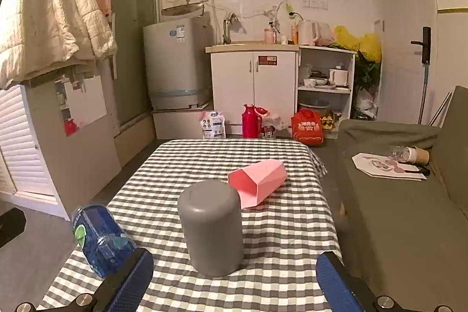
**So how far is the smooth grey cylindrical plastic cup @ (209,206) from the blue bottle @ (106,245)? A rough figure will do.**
Taking depth into account, the smooth grey cylindrical plastic cup @ (209,206) and the blue bottle @ (106,245) are 0.13 m apart.

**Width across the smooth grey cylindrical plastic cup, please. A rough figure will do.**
The smooth grey cylindrical plastic cup measures 0.06 m across.

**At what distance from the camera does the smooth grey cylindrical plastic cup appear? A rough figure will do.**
In camera coordinates, the smooth grey cylindrical plastic cup has a depth of 0.23 m.

